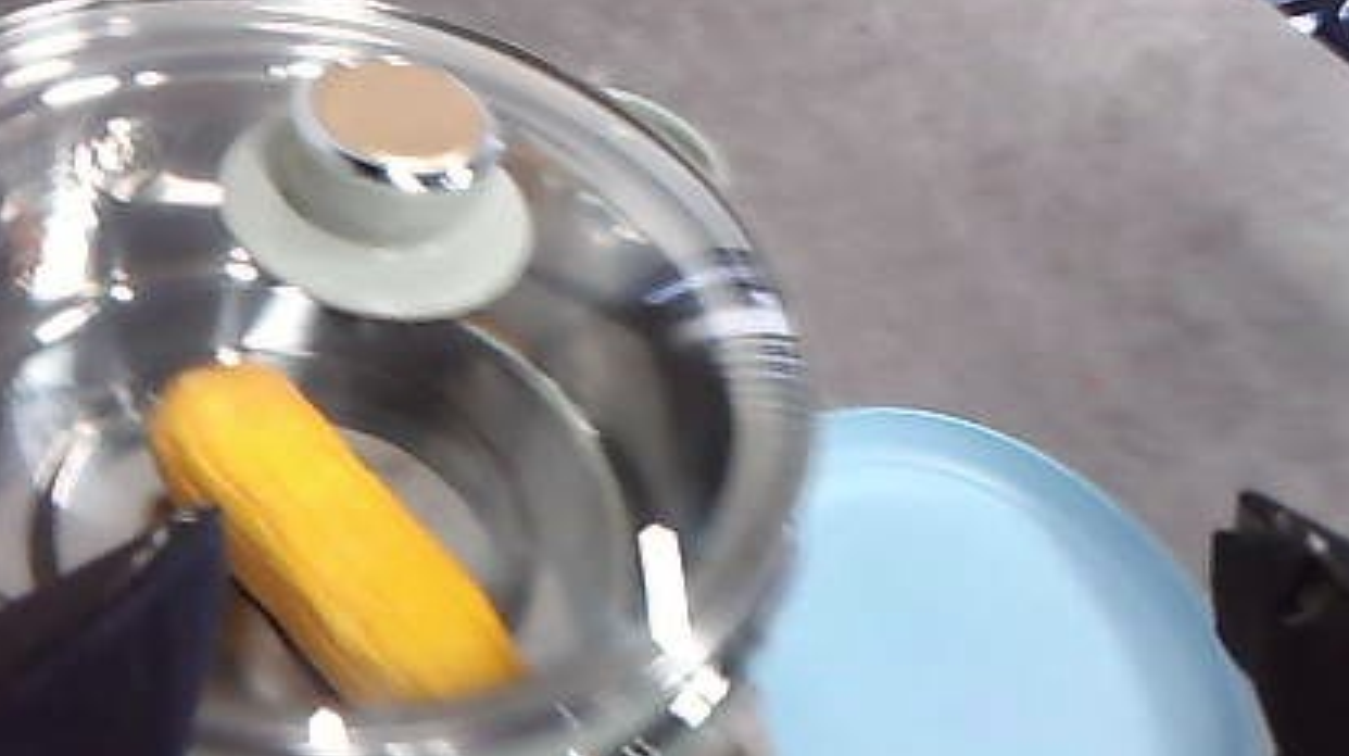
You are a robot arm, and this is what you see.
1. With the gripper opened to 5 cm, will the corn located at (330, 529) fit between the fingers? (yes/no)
Yes.
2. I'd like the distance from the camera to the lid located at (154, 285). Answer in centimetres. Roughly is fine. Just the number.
42
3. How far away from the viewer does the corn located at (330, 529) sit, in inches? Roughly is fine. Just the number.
13
